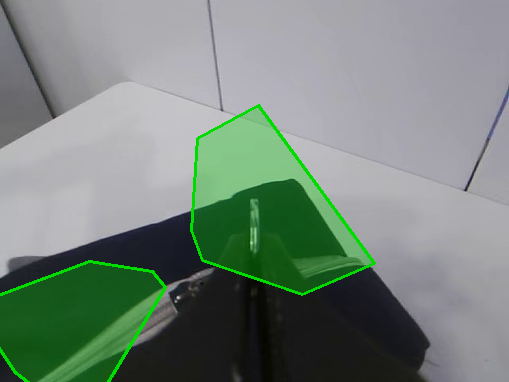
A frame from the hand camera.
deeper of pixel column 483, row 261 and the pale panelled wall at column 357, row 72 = pale panelled wall at column 357, row 72
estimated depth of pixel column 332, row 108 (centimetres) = 56.2
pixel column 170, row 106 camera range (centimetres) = 74.6
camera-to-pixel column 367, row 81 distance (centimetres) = 50.5
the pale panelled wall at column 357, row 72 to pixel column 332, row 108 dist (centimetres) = 7.1
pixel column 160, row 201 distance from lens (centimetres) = 54.3
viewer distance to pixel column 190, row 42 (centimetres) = 65.9
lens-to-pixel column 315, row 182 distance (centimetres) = 54.9
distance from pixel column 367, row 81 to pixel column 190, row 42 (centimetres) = 31.3
